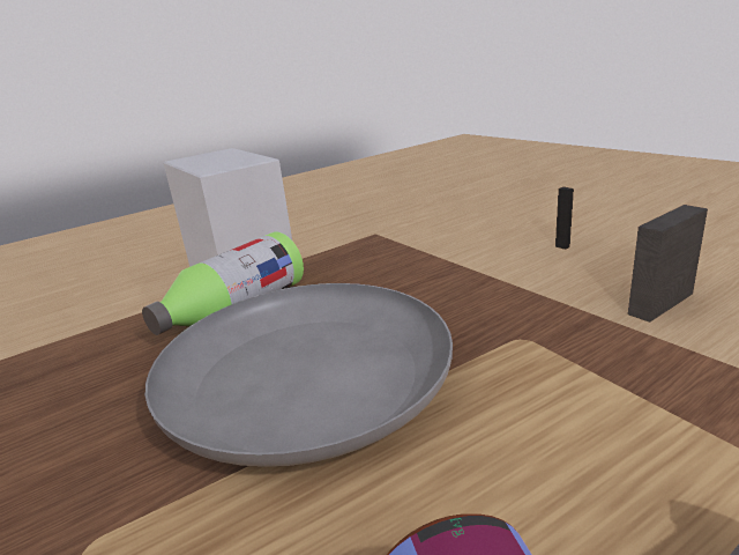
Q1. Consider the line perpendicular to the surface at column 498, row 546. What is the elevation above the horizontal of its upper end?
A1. 65°

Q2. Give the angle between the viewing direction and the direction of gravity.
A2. 66°

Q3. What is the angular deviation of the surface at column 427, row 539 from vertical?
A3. 74°

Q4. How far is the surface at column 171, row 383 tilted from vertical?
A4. 54°

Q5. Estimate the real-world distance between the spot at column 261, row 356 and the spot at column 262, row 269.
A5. 11 centimeters

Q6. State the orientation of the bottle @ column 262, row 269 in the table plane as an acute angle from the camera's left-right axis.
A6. 51°

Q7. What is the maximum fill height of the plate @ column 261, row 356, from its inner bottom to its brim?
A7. 3 centimeters

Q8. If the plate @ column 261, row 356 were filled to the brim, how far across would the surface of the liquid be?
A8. 24 centimeters

